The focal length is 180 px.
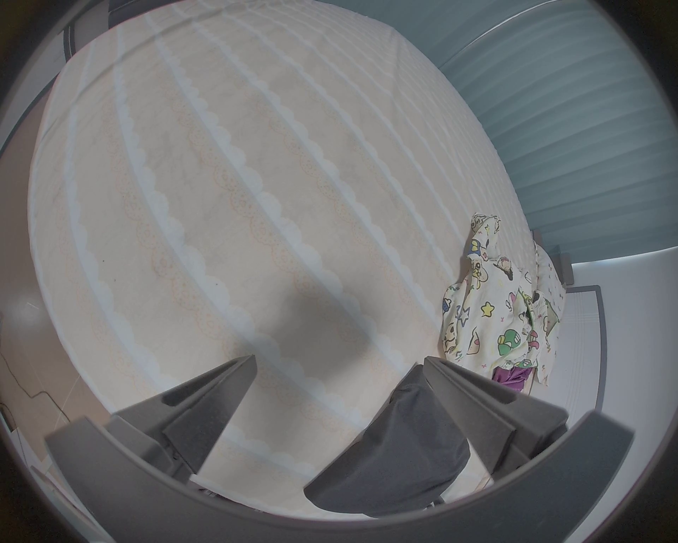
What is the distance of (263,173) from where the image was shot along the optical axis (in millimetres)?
145

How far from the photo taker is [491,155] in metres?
0.56

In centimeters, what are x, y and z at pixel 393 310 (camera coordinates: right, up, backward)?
(6.0, -4.2, -19.2)

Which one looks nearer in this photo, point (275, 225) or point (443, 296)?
point (275, 225)

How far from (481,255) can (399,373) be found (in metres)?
0.23

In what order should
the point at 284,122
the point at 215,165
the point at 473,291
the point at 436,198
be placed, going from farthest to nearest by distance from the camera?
the point at 436,198 > the point at 473,291 > the point at 284,122 > the point at 215,165

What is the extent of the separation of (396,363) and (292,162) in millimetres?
236

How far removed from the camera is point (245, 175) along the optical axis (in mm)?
138

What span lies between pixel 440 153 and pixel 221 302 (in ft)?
1.40

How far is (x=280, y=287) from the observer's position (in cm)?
14.3

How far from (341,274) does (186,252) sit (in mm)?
130

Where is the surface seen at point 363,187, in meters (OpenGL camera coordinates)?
(0.028, 0.094, -0.193)

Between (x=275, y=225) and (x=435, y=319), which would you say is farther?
(x=435, y=319)

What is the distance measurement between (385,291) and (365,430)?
158 millimetres

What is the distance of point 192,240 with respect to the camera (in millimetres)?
115

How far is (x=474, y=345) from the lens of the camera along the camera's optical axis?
0.727 feet

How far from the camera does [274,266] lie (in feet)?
0.47

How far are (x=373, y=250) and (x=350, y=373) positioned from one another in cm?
12.5

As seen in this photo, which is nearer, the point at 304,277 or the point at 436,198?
the point at 304,277

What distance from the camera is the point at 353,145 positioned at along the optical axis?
7.68 inches

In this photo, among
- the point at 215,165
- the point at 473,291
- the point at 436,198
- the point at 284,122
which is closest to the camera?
the point at 215,165

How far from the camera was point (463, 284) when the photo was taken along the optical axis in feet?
0.78

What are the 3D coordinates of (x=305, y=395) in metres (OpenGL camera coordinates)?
(-0.028, -0.108, -0.140)
